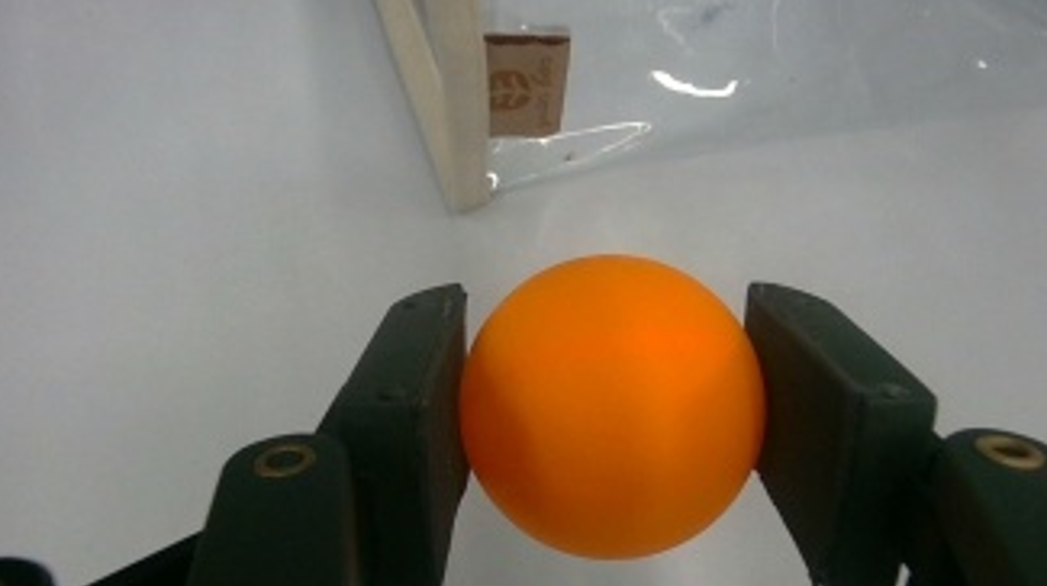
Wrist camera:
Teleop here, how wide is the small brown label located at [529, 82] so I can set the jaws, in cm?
About 1.6 centimeters.
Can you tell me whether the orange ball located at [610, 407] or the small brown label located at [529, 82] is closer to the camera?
The orange ball.
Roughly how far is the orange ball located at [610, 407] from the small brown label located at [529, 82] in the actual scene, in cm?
About 9.1 centimeters.
